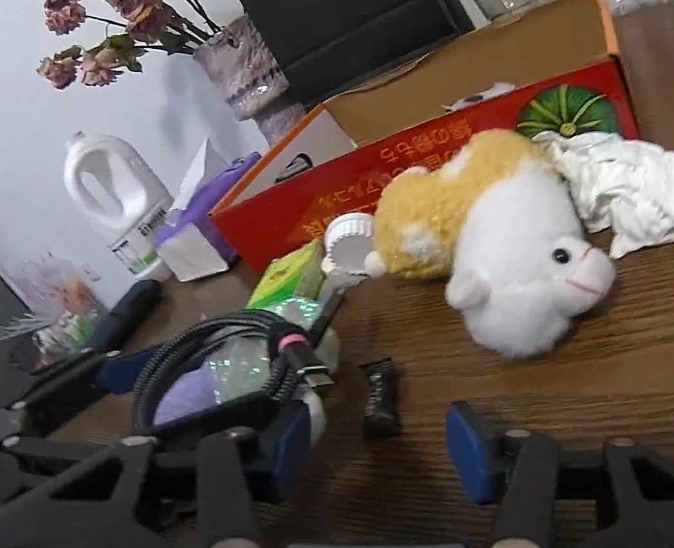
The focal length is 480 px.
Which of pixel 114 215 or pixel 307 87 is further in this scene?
pixel 307 87

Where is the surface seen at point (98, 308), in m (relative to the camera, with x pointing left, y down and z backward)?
(1.023, 0.134, -1.862)

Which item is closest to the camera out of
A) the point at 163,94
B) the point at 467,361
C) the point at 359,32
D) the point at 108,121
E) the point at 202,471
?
the point at 202,471

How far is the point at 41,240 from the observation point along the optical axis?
1.72 meters

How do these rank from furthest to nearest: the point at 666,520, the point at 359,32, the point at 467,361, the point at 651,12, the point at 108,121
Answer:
the point at 108,121
the point at 359,32
the point at 651,12
the point at 467,361
the point at 666,520

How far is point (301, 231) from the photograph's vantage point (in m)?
0.36

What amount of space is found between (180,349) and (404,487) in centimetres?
12.6

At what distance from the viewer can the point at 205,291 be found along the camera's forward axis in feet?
1.64

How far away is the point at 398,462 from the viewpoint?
182 mm

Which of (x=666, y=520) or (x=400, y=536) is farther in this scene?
(x=400, y=536)

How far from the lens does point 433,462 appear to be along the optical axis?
172 millimetres

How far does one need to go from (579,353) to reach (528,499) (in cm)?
12.2

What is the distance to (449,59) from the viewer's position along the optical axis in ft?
1.44

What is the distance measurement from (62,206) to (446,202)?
5.322 feet

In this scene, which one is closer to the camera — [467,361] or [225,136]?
[467,361]

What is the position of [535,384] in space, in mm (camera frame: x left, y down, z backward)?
(-76, 43, -171)

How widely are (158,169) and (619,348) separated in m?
1.16

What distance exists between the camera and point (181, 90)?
3.056 ft

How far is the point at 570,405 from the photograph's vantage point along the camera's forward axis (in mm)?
153

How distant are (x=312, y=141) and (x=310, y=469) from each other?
385 mm

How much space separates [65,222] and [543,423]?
1749mm

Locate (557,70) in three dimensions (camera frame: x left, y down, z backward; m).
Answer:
(-0.207, -0.200, -0.396)

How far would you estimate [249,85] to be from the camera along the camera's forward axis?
706mm
